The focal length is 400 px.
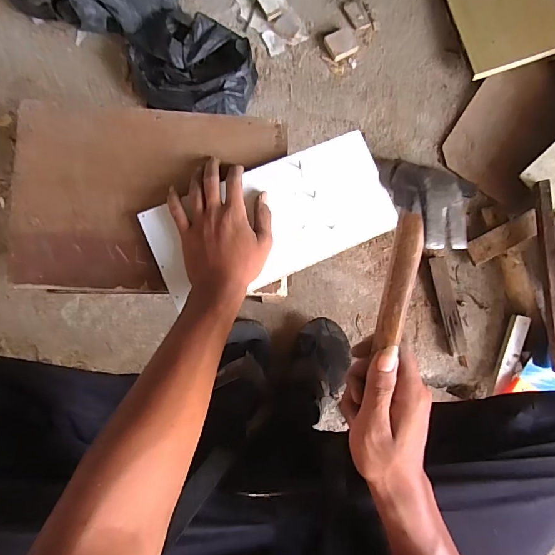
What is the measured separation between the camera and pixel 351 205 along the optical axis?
0.476 m

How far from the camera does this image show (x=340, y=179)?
480 mm

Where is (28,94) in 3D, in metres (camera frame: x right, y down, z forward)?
(-0.422, -0.313, 0.737)

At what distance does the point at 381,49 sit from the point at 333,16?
0.109 meters

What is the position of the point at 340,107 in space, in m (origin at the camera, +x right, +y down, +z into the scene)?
(0.120, -0.315, 0.748)

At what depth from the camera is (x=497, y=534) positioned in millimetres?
386

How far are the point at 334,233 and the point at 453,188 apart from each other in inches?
9.91

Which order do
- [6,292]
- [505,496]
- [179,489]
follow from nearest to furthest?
[179,489] → [505,496] → [6,292]

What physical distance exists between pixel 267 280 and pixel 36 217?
0.276 metres

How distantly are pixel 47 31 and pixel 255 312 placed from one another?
1.993ft

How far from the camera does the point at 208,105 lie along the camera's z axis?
694 millimetres

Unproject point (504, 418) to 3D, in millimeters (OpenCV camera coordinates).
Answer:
(272, 168, 446)

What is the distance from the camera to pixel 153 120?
513 mm

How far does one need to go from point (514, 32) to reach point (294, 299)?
644mm

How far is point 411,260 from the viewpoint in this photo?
266 mm

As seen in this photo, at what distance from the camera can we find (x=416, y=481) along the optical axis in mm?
302

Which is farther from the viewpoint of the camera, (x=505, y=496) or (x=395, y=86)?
(x=395, y=86)

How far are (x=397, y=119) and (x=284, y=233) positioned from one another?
42.8cm

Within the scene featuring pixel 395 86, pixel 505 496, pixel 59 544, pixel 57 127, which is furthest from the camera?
pixel 395 86

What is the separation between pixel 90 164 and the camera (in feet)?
1.667

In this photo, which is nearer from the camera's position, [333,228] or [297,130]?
[333,228]

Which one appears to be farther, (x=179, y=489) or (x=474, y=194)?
(x=474, y=194)

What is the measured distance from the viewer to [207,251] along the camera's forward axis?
1.454 feet
